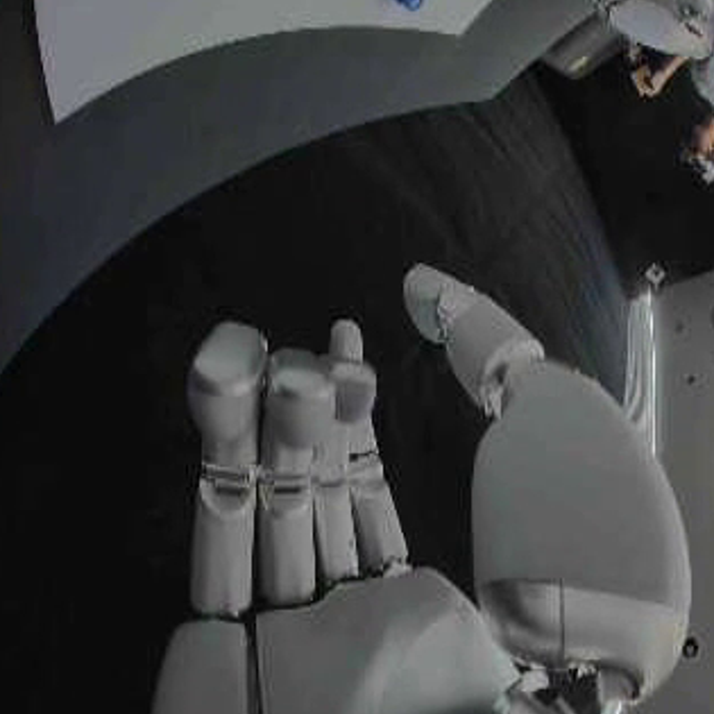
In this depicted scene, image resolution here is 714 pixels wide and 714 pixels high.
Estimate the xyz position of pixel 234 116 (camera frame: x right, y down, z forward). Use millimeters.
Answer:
(-102, -153, 213)

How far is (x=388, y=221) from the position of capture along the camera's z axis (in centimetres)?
80.0

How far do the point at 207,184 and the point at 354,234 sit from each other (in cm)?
49.7

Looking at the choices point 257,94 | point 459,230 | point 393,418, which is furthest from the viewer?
point 459,230

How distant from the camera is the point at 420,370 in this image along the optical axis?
73.3 centimetres

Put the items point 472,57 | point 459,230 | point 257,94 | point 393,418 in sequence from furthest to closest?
1. point 459,230
2. point 393,418
3. point 472,57
4. point 257,94

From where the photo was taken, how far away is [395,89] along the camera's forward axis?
354mm

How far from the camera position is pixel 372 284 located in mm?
723

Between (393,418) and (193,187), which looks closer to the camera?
(193,187)

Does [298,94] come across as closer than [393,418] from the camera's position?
Yes

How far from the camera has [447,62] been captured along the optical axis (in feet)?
1.165

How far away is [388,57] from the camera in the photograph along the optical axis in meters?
0.276

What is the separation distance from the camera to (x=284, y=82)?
21.8 cm

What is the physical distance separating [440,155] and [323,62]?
94.1cm

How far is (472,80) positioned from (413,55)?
0.871 feet

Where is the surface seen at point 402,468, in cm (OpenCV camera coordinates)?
(9.7, 19.4, 64.3)

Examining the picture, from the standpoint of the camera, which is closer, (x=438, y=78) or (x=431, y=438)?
(x=438, y=78)

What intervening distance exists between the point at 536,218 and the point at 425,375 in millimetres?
1165

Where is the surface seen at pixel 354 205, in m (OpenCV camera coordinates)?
(-0.012, -0.309, 0.750)

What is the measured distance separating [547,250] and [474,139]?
1.954ft

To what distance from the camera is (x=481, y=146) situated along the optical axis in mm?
1221

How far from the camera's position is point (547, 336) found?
1.146 m

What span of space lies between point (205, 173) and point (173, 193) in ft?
0.105
